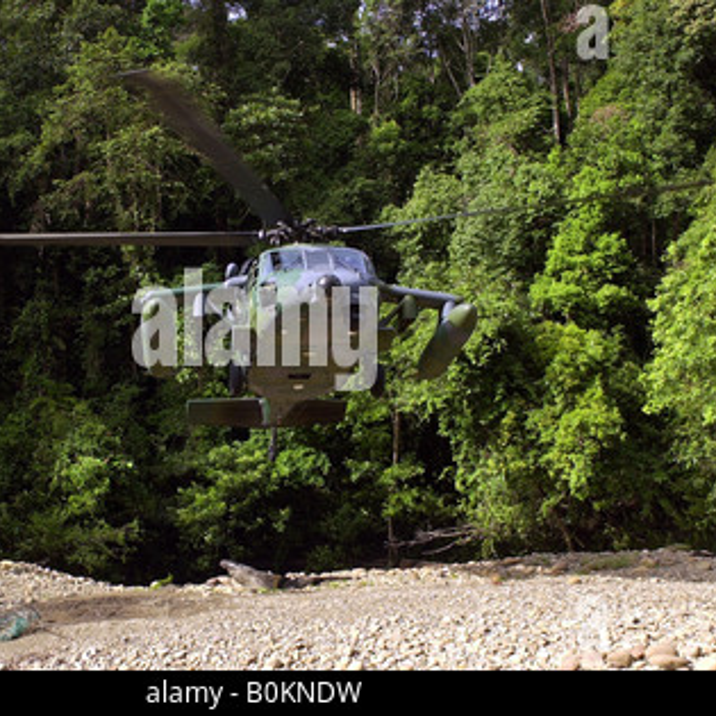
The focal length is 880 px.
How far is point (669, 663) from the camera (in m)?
5.54
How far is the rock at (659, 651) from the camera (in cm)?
577.0
